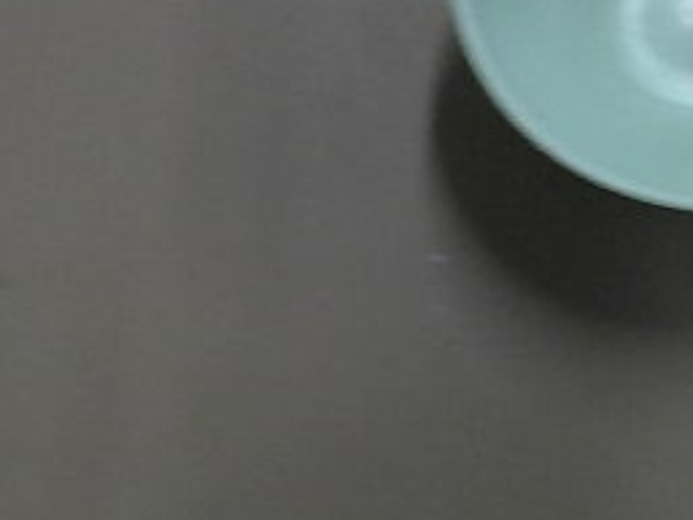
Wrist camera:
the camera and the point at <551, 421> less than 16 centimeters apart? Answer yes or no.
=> no
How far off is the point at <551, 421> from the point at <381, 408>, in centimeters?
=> My estimate is 4.7 centimeters.
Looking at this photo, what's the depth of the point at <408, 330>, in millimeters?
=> Approximately 353 millimeters.
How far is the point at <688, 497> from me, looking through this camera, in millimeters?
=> Roughly 336 millimeters from the viewpoint.
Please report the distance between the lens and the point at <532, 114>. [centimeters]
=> Estimated at 30.1 centimeters.
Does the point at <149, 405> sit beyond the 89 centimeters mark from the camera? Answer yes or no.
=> no
